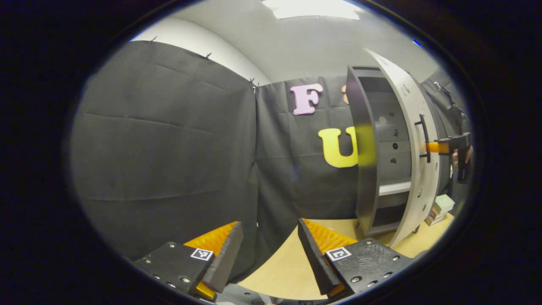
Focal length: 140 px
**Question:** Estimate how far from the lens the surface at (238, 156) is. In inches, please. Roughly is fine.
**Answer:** 40 in

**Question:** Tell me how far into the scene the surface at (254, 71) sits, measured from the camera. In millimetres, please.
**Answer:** 2475 mm

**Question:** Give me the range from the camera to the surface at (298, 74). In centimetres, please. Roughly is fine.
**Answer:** 275 cm

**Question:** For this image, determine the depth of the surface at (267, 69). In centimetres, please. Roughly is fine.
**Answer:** 268 cm

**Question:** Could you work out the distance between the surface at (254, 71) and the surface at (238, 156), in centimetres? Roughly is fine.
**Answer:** 256 cm

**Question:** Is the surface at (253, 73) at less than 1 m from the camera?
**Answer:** nope

